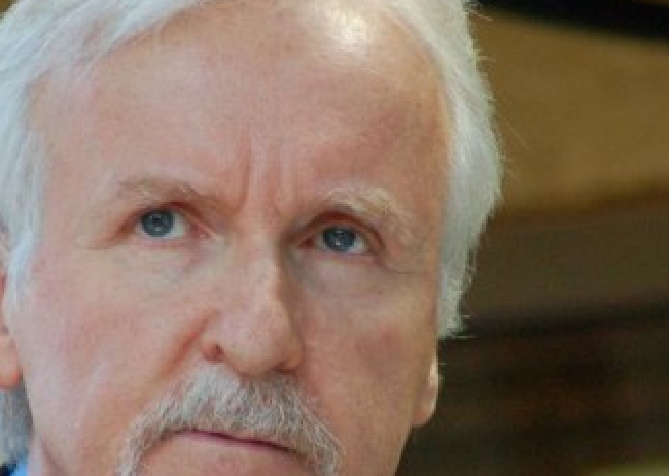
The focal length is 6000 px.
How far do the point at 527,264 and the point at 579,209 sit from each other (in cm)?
30

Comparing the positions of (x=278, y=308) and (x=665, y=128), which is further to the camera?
(x=665, y=128)

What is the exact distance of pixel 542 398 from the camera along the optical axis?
1072cm

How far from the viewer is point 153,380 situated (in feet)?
15.1

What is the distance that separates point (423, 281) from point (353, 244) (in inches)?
5.9

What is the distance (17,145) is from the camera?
16.1ft

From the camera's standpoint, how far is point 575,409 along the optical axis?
10713 millimetres

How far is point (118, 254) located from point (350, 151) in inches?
8.5

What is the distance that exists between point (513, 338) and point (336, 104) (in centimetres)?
585

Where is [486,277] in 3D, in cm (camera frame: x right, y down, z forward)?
(26, 7, 1029)

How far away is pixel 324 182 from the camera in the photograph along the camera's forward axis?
471cm

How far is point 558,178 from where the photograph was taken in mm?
9895

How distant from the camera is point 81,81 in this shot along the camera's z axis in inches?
189

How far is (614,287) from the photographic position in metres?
10.3

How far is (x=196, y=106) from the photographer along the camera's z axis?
15.4ft

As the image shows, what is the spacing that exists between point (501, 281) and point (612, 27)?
137 cm

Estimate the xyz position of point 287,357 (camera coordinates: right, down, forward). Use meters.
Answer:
(-0.04, 0.09, 4.59)

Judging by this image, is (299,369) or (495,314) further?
(495,314)

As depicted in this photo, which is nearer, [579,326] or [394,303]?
[394,303]

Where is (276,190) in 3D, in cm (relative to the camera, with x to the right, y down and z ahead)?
(-4, -4, 467)

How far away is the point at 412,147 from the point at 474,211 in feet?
1.02
